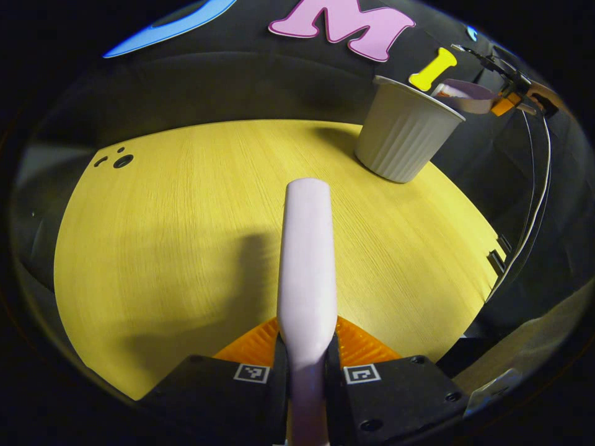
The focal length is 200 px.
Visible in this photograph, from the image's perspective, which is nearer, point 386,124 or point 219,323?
point 219,323

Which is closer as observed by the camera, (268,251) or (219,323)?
(219,323)

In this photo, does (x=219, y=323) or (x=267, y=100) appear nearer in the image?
(x=219, y=323)

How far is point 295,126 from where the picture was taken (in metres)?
0.456

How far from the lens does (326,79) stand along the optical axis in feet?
1.237

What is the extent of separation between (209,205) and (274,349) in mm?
224

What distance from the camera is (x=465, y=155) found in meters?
0.449

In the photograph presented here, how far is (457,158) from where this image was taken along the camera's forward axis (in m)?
0.475

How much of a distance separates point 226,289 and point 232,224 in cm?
9.4

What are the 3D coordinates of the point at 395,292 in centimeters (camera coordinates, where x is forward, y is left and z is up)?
(21.5, -12.4, -9.9)

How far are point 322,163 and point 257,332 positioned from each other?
1.112 feet

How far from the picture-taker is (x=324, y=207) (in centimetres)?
14.2

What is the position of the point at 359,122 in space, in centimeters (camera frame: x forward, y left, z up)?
(54.2, -19.7, 36.8)

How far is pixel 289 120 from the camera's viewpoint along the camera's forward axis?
477 millimetres

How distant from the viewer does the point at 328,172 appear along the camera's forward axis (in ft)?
1.140

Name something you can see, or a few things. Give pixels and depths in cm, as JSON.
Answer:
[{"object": "desktop", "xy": [168, 235], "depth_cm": 21.2}, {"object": "garbage bin", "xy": [404, 142], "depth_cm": 29.4}, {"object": "broom", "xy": [307, 260], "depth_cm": 11.6}]

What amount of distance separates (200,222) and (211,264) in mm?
70

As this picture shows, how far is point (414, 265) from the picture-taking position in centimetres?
24.5
